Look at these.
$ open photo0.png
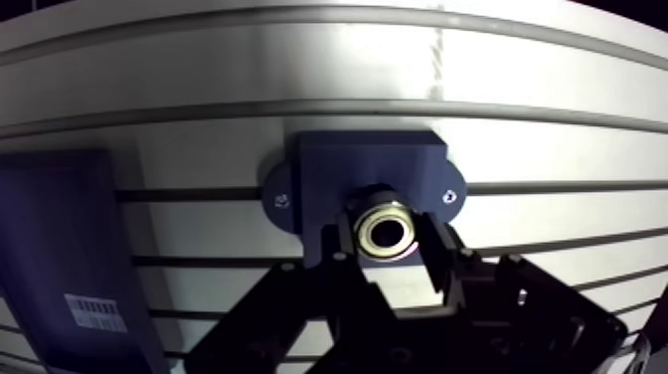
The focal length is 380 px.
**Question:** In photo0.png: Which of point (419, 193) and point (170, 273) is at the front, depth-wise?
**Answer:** point (419, 193)

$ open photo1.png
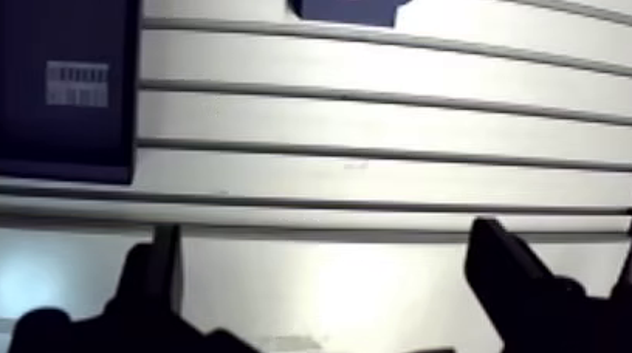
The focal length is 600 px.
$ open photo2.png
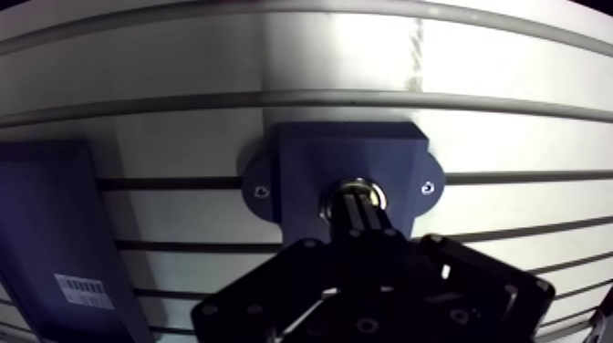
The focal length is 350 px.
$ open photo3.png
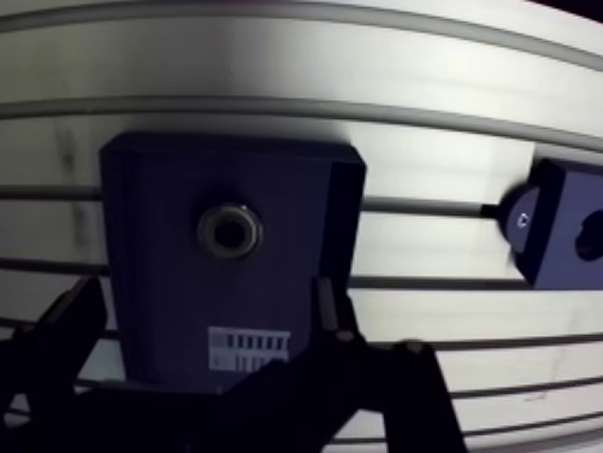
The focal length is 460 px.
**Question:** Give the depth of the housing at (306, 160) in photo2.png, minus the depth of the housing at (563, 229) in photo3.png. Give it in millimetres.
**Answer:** -66 mm

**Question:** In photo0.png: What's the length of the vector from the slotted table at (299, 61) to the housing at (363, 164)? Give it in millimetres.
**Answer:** 62 mm

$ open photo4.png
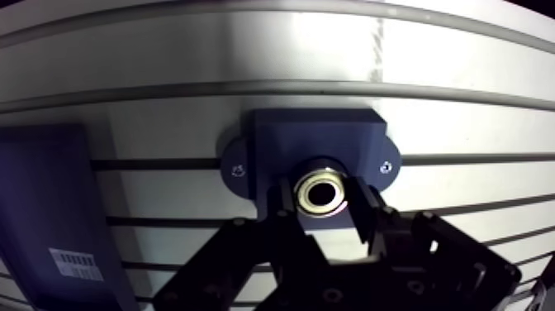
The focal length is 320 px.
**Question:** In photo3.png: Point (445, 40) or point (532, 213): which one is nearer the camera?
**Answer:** point (445, 40)

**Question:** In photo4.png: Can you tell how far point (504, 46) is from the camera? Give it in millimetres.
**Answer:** 169 mm

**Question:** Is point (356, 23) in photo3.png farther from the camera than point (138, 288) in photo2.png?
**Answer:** no

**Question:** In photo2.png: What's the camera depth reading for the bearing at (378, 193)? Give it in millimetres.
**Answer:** 175 mm

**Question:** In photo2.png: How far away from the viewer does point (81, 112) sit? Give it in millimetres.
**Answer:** 184 mm

